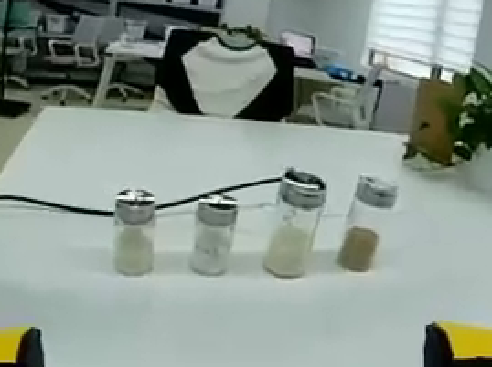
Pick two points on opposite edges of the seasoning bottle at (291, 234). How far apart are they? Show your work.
True size ≈ 13.0 cm
Opposite edges: (281, 277), (307, 174)
Size in pixels = √((307 − 281)² + (277 − 174)²) = 106 px
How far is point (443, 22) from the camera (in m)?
2.955
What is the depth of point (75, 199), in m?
0.546
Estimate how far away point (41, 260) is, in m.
0.397
